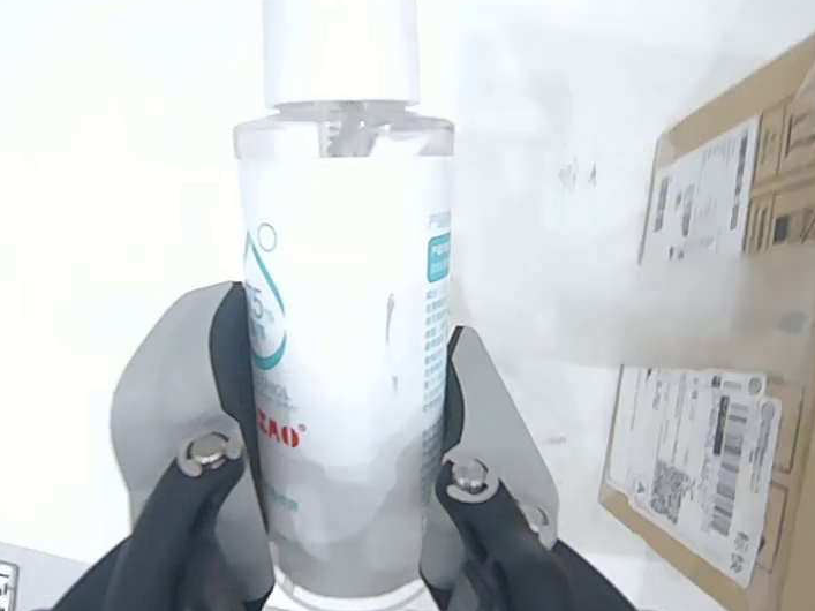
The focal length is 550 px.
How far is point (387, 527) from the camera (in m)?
0.11
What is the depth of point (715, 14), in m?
0.33
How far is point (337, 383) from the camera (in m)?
0.10
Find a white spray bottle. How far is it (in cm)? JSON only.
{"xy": [344, 178], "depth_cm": 8.5}
